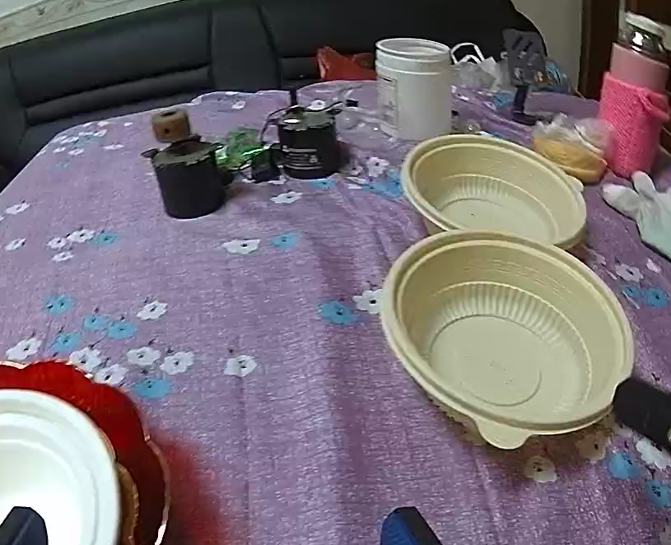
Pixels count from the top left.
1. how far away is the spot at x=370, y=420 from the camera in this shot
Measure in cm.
I'd estimate 26.0 cm.
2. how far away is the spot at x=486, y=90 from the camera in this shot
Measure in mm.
The camera is 711 mm from the spot at x=486, y=90.
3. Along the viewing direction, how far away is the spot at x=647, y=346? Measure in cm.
Estimated at 30.6 cm.
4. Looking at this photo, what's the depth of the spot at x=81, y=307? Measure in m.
I'd say 0.343 m.
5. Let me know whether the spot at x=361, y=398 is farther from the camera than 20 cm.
Yes.
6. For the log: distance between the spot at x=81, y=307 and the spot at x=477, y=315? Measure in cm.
Roughly 28.1 cm.
